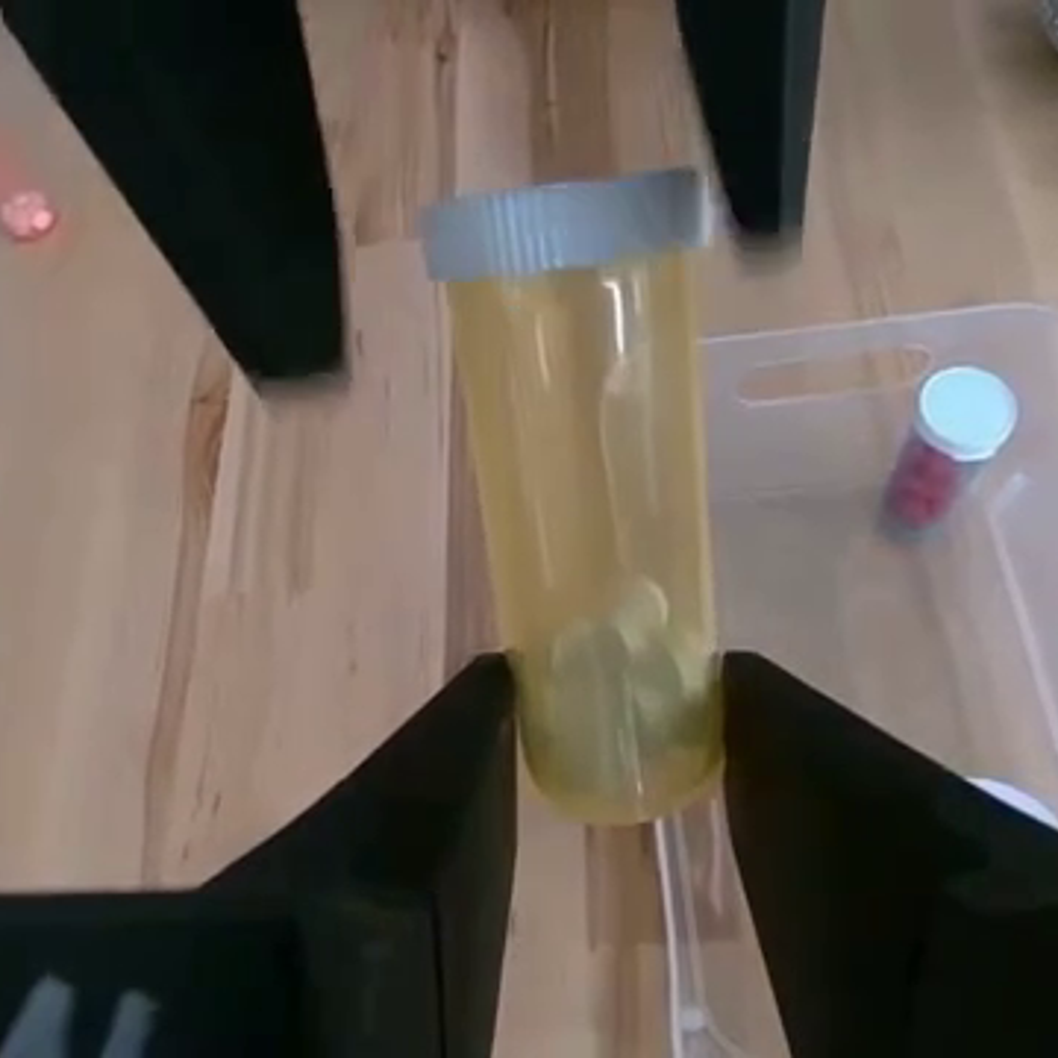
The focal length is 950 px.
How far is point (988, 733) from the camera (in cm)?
28.8
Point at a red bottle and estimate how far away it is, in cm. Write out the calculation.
Position in the image: (968, 401)
Edge pixels: (906, 438), (984, 465)
Span in the image = √((984 − 906)² + (465 − 438)²) = 83 px
Actual span ≈ 2.3 cm
Distance from the camera = focal length × actual span ÷ span in the image = 950 × 2.3 ÷ 83 = 26.3 cm
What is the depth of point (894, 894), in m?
0.062
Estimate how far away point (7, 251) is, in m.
0.409
